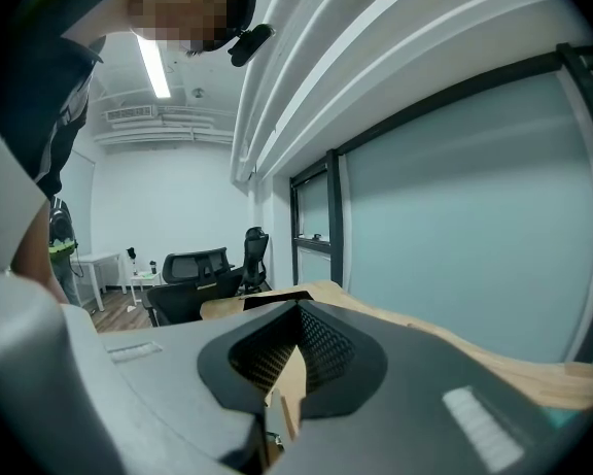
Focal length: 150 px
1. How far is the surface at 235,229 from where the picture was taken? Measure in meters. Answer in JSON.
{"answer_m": 2.78}
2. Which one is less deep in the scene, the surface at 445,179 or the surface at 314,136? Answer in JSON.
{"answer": "surface at 445,179"}
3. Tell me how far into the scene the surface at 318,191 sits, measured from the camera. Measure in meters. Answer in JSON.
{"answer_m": 1.64}
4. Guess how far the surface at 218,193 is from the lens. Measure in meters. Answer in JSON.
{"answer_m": 2.62}
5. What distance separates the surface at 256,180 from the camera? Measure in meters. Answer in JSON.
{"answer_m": 2.59}
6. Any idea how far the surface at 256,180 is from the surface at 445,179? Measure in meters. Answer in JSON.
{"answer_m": 2.59}
